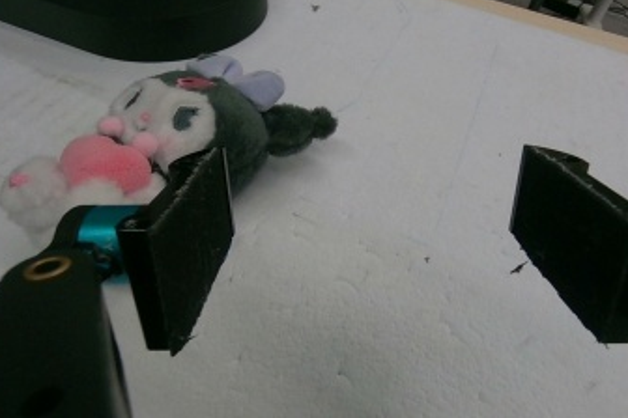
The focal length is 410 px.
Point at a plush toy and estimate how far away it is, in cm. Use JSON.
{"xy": [200, 107], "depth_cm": 16.1}
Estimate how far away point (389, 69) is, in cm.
27.9
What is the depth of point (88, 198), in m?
0.131
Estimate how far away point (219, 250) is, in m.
0.101
